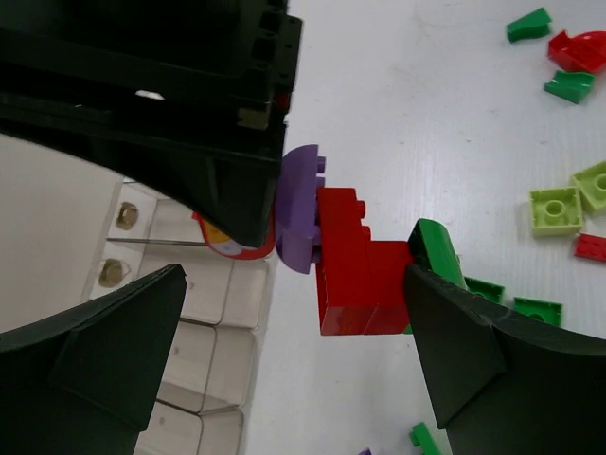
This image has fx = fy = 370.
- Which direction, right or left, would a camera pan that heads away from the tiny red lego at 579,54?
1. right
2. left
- 2. left
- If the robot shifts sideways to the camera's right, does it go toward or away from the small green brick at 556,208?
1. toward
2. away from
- 1. toward
